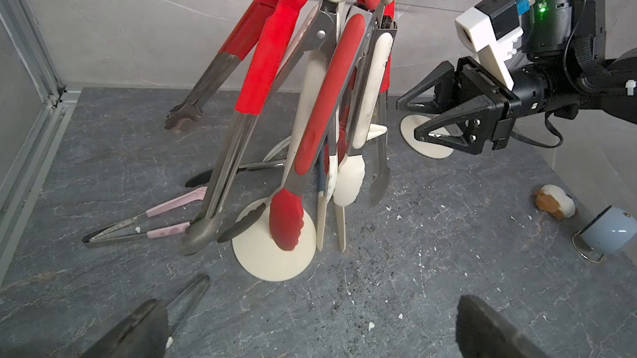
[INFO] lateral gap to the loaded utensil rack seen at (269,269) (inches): left by 2.5
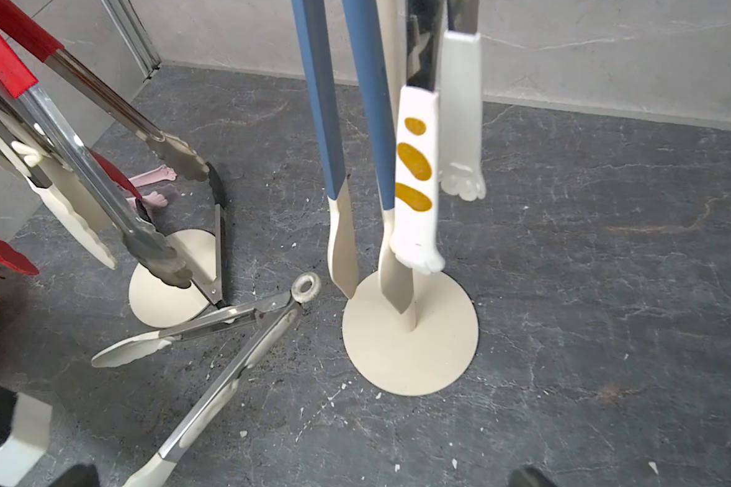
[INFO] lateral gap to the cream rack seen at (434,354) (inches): right by 4.9
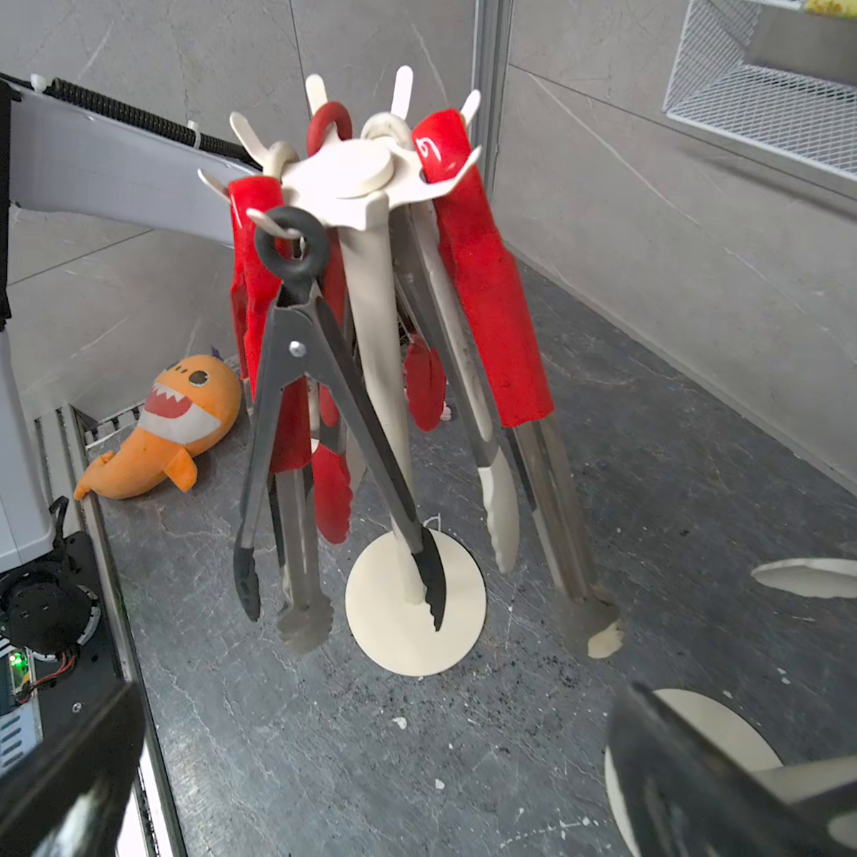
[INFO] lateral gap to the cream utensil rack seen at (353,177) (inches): left by 0.5
